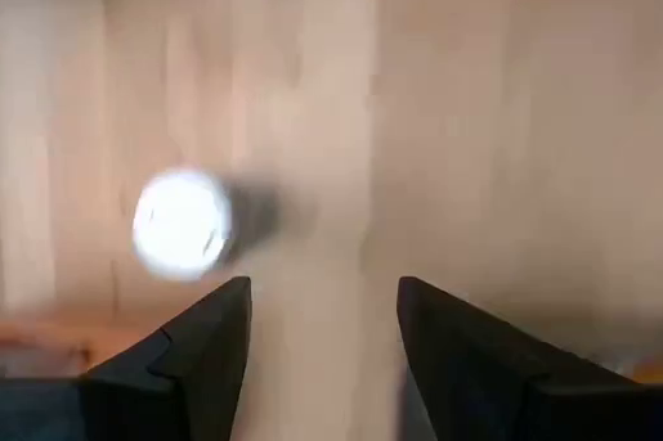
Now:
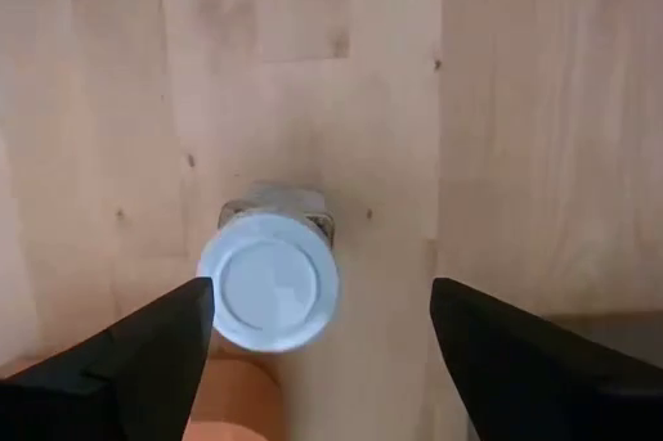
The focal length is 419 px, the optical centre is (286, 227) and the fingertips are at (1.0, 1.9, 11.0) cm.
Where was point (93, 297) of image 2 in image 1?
[97, 268]
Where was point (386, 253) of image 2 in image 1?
[326, 248]
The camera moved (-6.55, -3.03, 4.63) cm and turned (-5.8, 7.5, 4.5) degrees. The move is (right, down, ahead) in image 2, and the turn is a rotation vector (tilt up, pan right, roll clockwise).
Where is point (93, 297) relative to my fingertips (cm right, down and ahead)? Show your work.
In image 1: (97, 268)
Lens distortion: small
With the camera's turn undone = (97, 268) rotated by (5.8, -7.5, -4.5) degrees = (31, 245)
Disparity in x = 31 − 93 = -62 px
Pixels from centre = 31 − 286 = -255 px
Depth = (focal length × move right − pixels from centre × move ahead) ÷ disparity = (419 × (-6.55) − (-255) × 4.63) ÷ (-62) = (-2744.45 − (-1180.65)) ÷ (-62) = -1563.8 ÷ (-62) = 25.2 cm
Right of the camera = (x − centre x) × depth ÷ focal length = (93 − 286) × 25.2 ÷ 419 = -11.6 cm
Down from the camera = (y − centre y) × depth ÷ focal length = (297 − 227) × 25.2 ÷ 419 = 4.2 cm
From the fingertips = (right, down, depth) − fingertips = (-11.6, 4.2, 25.2) − (1.0, 1.9, 11.0) = (-12.6, 2.3, 14.2) cm
Between the fingers? no
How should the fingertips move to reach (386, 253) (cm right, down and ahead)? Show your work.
In image 1: (326, 248)
Lens distortion: small
With the camera's turn undone = (326, 248) rotated by (5.8, -7.5, -4.5) degrees = (271, 204)
Disparity in x = 271 − 386 = -115 px
Pixels from centre = 271 − 286 = -15 px
Depth = (focal length × move right − pixels from centre × move ahead) ÷ disparity = (419 × (-6.55) − (-15) × 4.63) ÷ (-115) = (-2744.45 − (-69.45)) ÷ (-115) = -2675 ÷ (-115) = 23.3 cm
Right of the camera = (x − centre x) × depth ÷ focal length = (386 − 286) × 23.3 ÷ 419 = 5.6 cm
Down from the camera = (y − centre y) × depth ÷ focal length = (253 − 227) × 23.3 ÷ 419 = 1.4 cm
From the fingertips = (right, down, depth) − fingertips = (5.6, 1.4, 23.3) − (1.0, 1.9, 11.0) = (4.6, -0.5, 12.3) cm
Between the fingers? no
